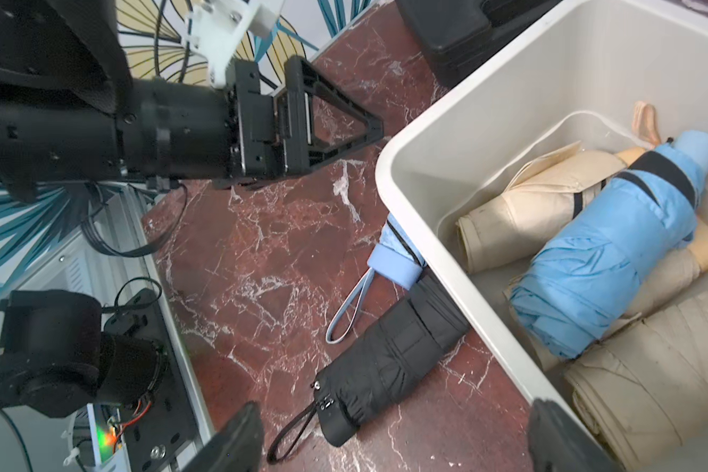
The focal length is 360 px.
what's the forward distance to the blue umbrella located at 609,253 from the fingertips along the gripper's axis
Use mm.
I'd say 130 millimetres.
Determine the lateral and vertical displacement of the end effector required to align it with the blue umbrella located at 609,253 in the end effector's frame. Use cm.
Shift 13.2 centimetres to the right and 3.3 centimetres down.
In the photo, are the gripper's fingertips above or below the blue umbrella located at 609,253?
The gripper's fingertips appear below the blue umbrella located at 609,253 in the photo.
